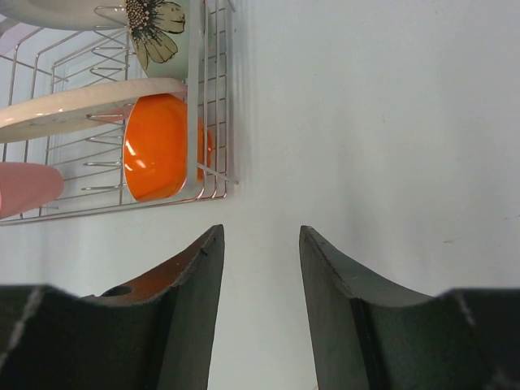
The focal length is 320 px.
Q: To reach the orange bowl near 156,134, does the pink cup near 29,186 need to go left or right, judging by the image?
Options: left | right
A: right
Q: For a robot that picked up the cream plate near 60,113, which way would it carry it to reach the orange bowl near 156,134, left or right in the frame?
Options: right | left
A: right
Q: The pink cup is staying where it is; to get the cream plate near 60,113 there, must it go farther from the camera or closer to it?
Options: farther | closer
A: farther
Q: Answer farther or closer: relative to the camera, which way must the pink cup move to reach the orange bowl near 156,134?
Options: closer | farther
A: closer
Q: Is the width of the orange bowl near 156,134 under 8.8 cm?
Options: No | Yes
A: Yes
